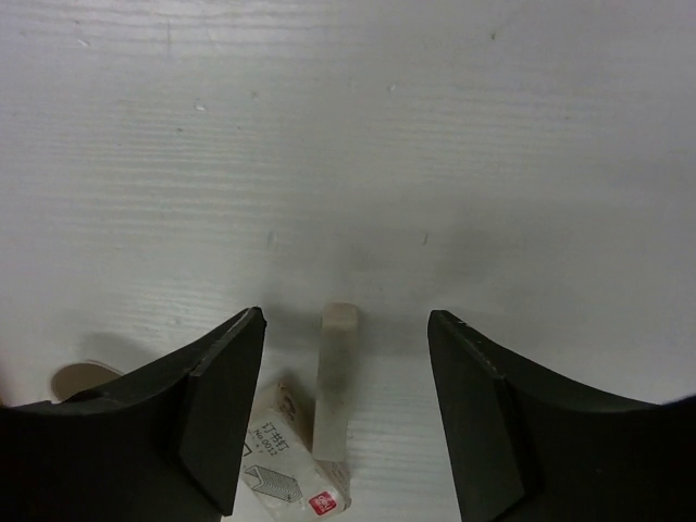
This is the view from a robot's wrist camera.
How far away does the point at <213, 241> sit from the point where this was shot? 5.8 inches
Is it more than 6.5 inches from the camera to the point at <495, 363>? no
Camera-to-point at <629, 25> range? 5.2 inches
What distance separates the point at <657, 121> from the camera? 5.5 inches
